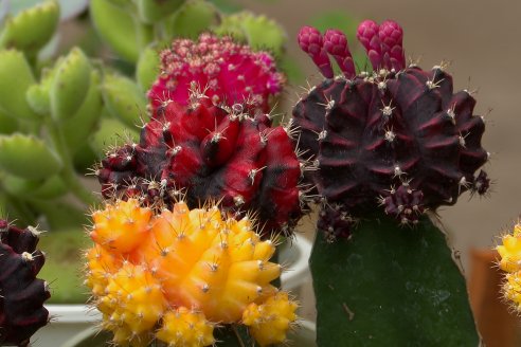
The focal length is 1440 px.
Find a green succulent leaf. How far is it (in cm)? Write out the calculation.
Pixel: (84, 115)
Endpoints: (70, 151), (99, 72)
Size in the image = √((99 - 70)² + (151 - 72)²) = 84 px
Physical size ≈ 2.9 cm
Distance = focal length · physical size / size in the image = 1440 · 2.9 / 84 = 49.7 cm
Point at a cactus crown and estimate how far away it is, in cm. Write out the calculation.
Pixel: (385, 130)
Endpoints: (305, 26), (441, 204)
Size in the image = √((441 - 305)² + (204 - 26)²) = 224 px
Physical size ≈ 5.2 cm
Distance = focal length · physical size / size in the image = 1440 · 5.2 / 224 = 33.4 cm
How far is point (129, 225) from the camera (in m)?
0.314
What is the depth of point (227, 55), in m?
0.376
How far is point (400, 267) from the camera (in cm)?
34.7
